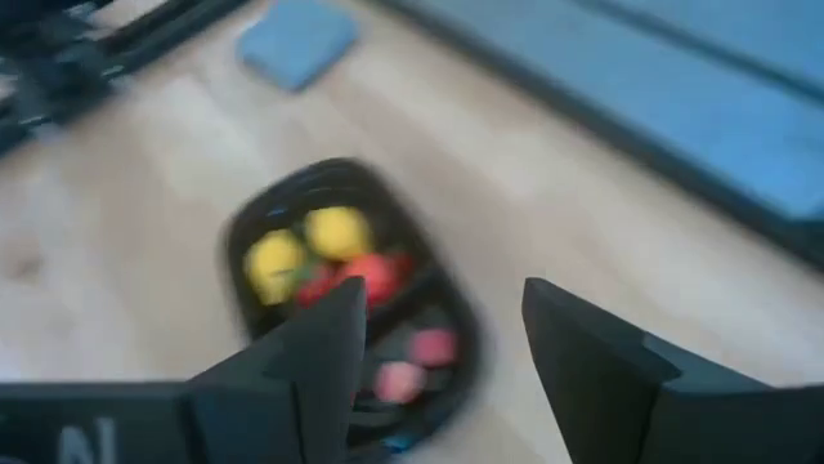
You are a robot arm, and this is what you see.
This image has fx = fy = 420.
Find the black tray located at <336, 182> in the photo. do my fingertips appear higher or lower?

lower

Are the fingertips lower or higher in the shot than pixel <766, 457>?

higher

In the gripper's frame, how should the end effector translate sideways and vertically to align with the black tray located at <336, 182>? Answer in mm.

left 80 and down 37

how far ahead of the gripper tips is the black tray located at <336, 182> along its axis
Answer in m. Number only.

0.279

